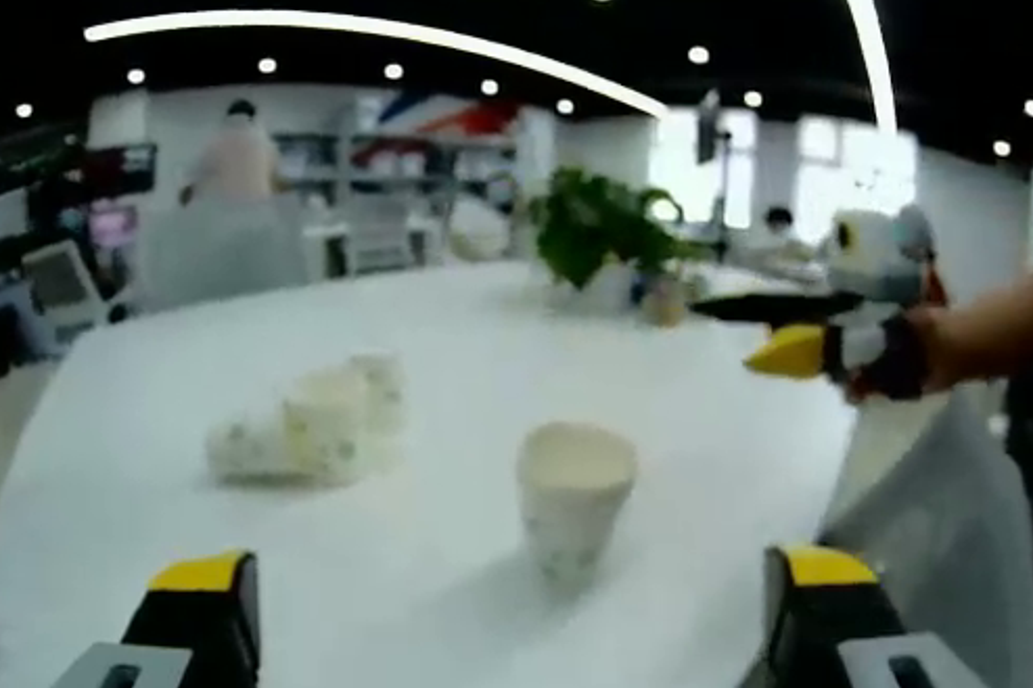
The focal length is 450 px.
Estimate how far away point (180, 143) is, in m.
3.539
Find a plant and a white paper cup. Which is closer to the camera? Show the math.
Plant: at (590, 218), depth ≈ 78.3 cm
White paper cup: at (576, 467), depth ≈ 24.1 cm
Comparison: 24.1 < 78.3
Answer: white paper cup
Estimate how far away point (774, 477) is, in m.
0.378
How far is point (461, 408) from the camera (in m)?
0.505
